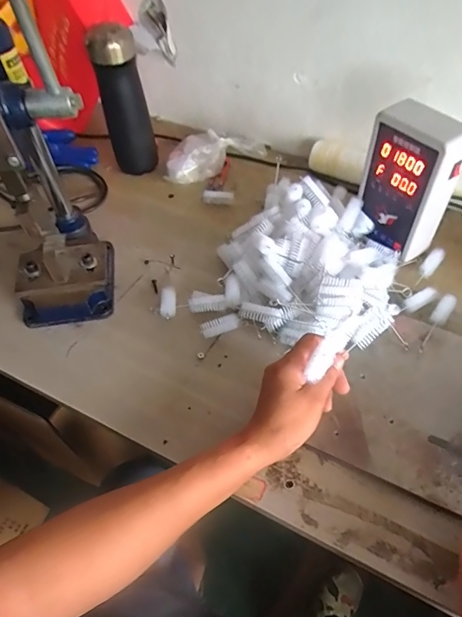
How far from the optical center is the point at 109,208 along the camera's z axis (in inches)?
30.58

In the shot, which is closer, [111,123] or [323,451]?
[323,451]

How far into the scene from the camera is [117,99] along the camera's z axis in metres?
0.747

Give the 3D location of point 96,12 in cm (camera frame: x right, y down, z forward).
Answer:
(-22.6, -49.3, 81.8)

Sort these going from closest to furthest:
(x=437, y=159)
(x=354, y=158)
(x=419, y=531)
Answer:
(x=419, y=531) → (x=437, y=159) → (x=354, y=158)

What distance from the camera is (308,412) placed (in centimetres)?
39.6

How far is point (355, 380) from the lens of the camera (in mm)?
487

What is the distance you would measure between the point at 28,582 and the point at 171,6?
35.35 inches

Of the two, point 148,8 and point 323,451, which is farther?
point 148,8

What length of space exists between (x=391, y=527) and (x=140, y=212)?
24.74 inches

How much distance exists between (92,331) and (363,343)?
362mm

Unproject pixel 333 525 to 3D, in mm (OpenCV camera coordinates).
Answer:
(102, 217, 386)

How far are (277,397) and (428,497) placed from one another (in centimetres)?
18.3

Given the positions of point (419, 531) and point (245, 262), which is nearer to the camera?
point (419, 531)

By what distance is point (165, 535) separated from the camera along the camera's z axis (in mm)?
366

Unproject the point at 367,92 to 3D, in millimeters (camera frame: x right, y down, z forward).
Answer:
(222, -338, 733)

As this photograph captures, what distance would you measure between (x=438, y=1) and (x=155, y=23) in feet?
1.589

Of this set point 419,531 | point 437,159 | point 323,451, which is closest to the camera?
point 419,531

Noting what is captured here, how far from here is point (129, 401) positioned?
1.637ft

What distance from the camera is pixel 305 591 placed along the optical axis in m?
0.837

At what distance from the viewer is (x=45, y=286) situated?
0.580 meters

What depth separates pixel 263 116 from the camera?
846 mm

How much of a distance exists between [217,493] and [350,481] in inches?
5.62
